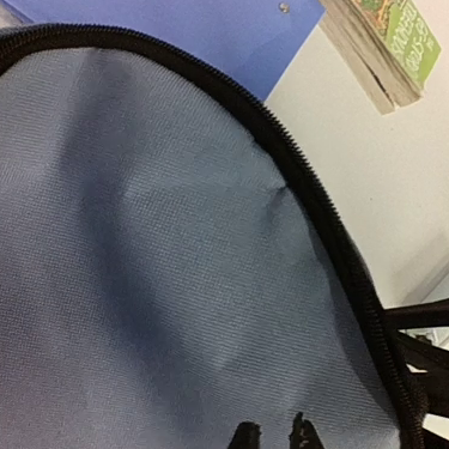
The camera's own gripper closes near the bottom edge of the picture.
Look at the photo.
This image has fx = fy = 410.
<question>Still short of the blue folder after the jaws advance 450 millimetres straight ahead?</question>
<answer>no</answer>
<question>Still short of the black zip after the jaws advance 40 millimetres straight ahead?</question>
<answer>yes</answer>
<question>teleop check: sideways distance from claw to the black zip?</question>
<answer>left: 95 millimetres</answer>
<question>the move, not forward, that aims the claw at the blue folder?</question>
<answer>left: 36 millimetres and up: 114 millimetres</answer>
